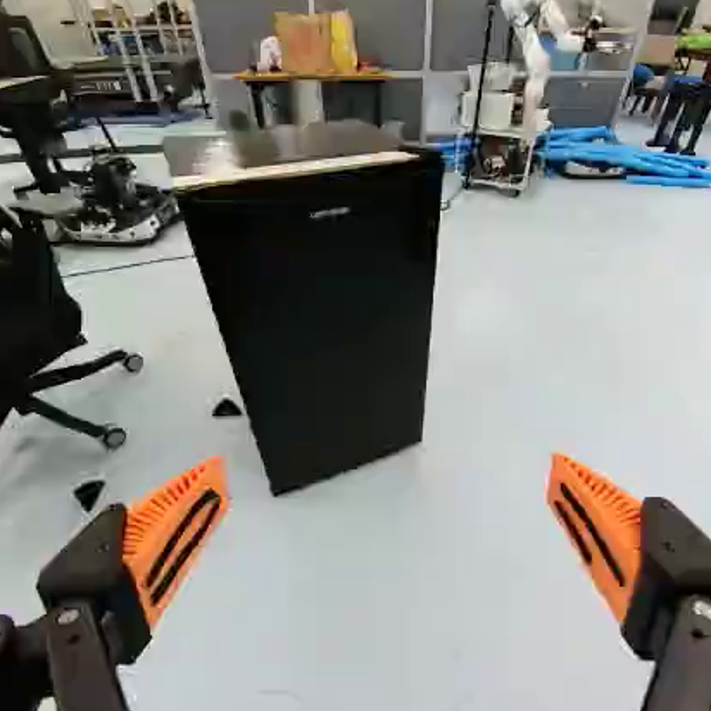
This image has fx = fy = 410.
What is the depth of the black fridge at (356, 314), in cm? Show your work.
Physical size ~ 43.7 cm
Endpoints: (224, 345), (431, 297)
Size in pixels = sqrt((431 - 224)**2 + (345 - 297)**2) = 212 px
Depth = focal length * physical size / size in pixels = 410 * 43.7 / 212 = 84.5 cm
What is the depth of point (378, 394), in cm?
102.0
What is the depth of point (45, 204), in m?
1.04
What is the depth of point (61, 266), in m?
2.14
